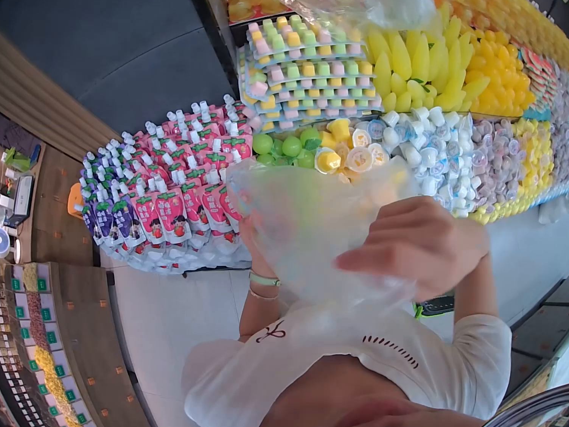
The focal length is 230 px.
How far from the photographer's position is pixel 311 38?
340mm

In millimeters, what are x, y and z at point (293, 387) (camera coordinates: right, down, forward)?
(9, 174, 183)

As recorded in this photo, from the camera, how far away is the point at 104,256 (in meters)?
1.583

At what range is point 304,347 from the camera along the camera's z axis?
0.248 metres

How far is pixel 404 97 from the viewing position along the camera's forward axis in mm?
415

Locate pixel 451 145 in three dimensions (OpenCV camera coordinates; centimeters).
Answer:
(42.0, -16.8, 45.1)

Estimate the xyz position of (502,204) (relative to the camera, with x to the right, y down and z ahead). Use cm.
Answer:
(72.5, -2.2, 50.9)

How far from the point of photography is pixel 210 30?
286mm

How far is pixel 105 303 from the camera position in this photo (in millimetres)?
1299

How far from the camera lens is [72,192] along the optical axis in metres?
1.265

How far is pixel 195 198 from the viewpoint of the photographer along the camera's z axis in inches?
18.33

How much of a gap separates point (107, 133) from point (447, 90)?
33.96 inches

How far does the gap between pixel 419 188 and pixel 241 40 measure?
581mm

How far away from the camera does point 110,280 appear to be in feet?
4.833

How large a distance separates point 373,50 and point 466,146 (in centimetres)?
33.2

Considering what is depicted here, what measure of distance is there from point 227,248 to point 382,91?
0.486m
